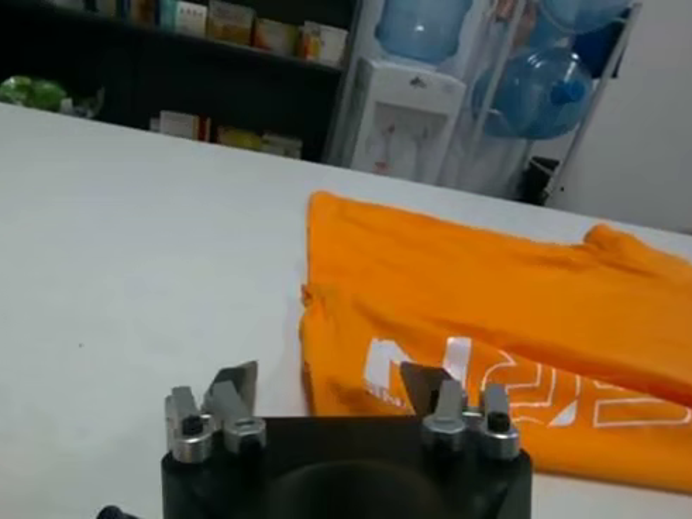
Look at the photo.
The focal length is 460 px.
What's the range from the camera to pixel column 567, row 168?
a: 2.6 metres
b: 1.0 metres
c: 1.6 metres
c
Tell me the distance between pixel column 650, row 193 and pixel column 261, row 384.
a: 3.7 metres
b: 2.3 metres
c: 9.6 metres
d: 6.0 metres
b
Relative to pixel column 386, row 129, how far back does pixel column 616, row 182 sit? Roughly is fine.
0.6 metres
Can you tell if pixel column 137, row 468 is closer to the camera than pixel column 689, row 281?
a: Yes
b: No
a
